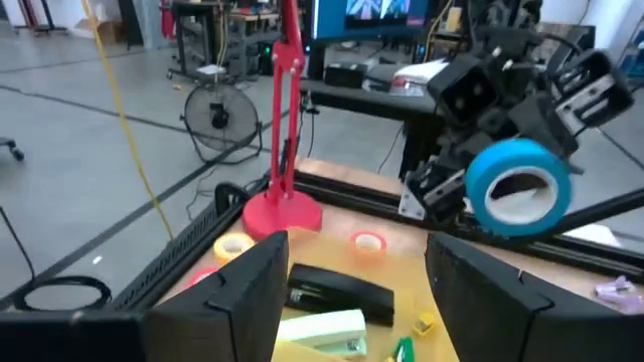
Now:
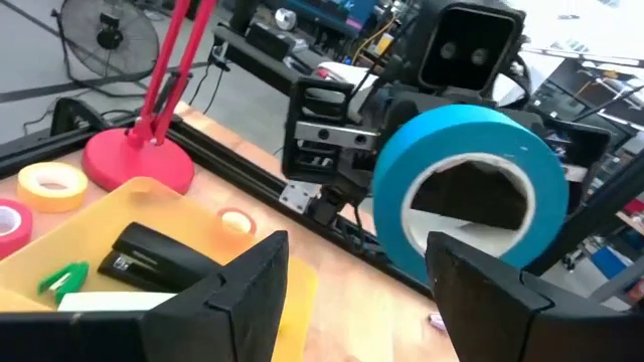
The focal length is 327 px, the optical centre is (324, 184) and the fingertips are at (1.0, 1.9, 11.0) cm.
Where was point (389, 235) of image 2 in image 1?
[485, 220]
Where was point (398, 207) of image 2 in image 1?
[483, 203]
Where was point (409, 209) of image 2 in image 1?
[490, 201]
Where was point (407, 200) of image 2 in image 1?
[487, 199]
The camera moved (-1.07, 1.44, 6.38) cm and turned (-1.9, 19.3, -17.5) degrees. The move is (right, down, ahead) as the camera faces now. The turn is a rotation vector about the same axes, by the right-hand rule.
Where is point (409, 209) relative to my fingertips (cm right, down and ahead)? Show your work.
In image 1: (490, 201)
Lens distortion: small
With the camera's turn undone = (490, 201) rotated by (1.9, -19.3, 17.5) degrees = (359, 218)
Disparity in x = 359 - 409 = -50 px
Pixels from centre = 359 - 324 = 35 px
Depth = (focal length × move right - pixels from centre × move ahead) / disparity = (327 × (-1.07) - 35 × 6.38) / (-50) = (-349.89 - 223.3) / (-50) = -573.19 / (-50) = 11.5 cm
Right of the camera = (x - centre x) × depth / focal length = (409 - 324) × 11.5 / 327 = 3.0 cm
Down from the camera = (y - centre y) × depth / focal length = (209 - 184) × 11.5 / 327 = 0.9 cm
From the fingertips = (right, down, depth) - fingertips = (3.0, 0.9, 11.5) - (1.0, 1.9, 11.0) = (2.0, -1.0, 0.5) cm
Between the fingers? maybe
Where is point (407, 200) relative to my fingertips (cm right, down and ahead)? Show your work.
In image 1: (487, 199)
Lens distortion: small
With the camera's turn undone = (487, 199) rotated by (1.9, -19.3, 17.5) degrees = (358, 215)
Disparity in x = 358 - 407 = -49 px
Pixels from centre = 358 - 324 = 34 px
Depth = (focal length × move right - pixels from centre × move ahead) / disparity = (327 × (-1.07) - 34 × 6.38) / (-49) = (-349.89 - 216.92) / (-49) = -566.81 / (-49) = 11.6 cm
Right of the camera = (x - centre x) × depth / focal length = (407 - 324) × 11.6 / 327 = 2.9 cm
Down from the camera = (y - centre y) × depth / focal length = (200 - 184) × 11.6 / 327 = 0.6 cm
From the fingertips = (right, down, depth) - fingertips = (2.9, 0.6, 11.6) - (1.0, 1.9, 11.0) = (1.9, -1.3, 0.6) cm
Between the fingers? maybe
